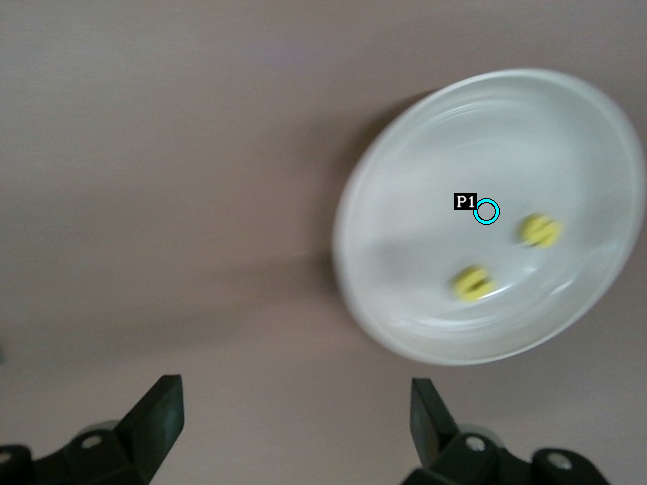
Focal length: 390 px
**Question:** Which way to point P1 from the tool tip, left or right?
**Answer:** right

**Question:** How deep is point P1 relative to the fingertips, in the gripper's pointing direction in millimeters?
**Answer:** 106

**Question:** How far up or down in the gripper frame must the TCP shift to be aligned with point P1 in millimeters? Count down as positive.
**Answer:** -70

